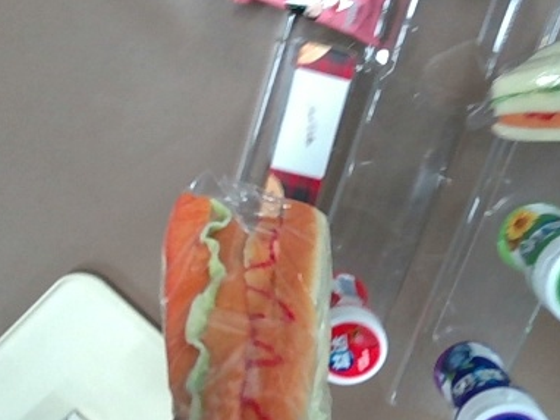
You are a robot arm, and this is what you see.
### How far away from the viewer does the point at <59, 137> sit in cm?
That's 52.9 cm.

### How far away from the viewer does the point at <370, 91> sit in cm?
That's 50.8 cm.

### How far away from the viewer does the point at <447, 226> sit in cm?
That's 54.2 cm.

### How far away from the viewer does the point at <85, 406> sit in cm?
That's 60.5 cm.

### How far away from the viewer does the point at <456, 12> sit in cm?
That's 49.0 cm.

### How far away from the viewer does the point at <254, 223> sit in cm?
That's 13.4 cm.

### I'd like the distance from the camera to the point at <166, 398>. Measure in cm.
60.1 cm or so.

